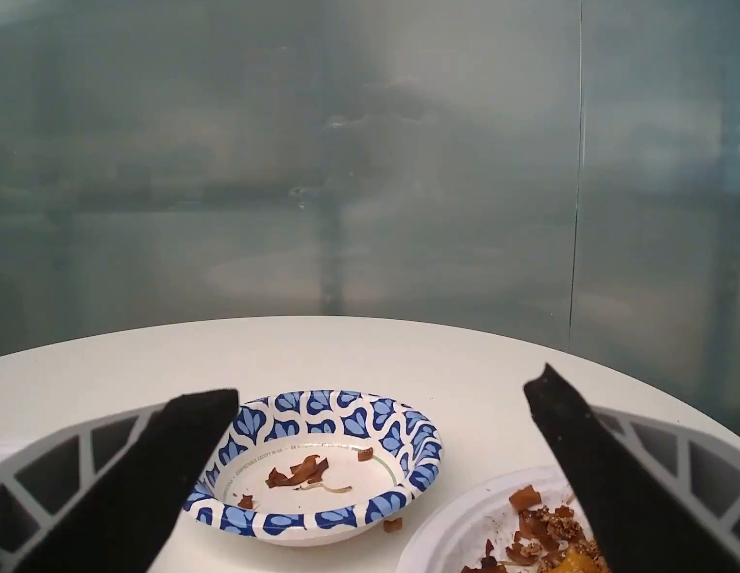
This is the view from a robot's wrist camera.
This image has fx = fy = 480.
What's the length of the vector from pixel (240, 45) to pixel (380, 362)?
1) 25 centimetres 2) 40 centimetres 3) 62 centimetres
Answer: 3)
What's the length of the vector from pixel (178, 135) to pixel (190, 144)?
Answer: 3 centimetres
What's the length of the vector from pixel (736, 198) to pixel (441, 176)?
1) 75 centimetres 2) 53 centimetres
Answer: 2)
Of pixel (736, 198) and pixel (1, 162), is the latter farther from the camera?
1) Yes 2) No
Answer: 1)
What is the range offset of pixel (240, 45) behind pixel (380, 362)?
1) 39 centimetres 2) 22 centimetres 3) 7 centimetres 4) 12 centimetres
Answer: 2)
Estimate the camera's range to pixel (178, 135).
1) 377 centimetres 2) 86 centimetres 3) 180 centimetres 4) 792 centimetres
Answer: 2)
